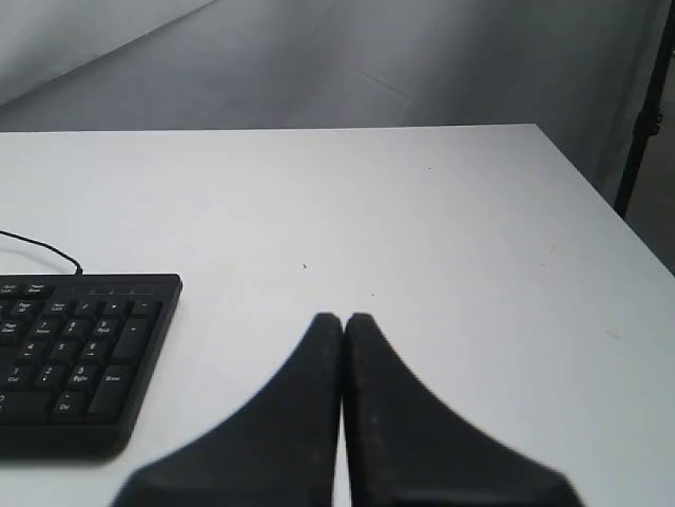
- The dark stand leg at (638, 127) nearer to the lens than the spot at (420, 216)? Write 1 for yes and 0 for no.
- 0
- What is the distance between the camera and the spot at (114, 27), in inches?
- That's 31.6 inches.
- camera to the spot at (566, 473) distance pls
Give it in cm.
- 28.0 centimeters from the camera.
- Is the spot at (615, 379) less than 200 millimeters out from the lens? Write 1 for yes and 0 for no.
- 0
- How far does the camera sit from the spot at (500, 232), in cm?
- Close to 47.5 centimeters.
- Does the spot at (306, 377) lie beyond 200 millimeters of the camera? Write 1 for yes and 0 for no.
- 0
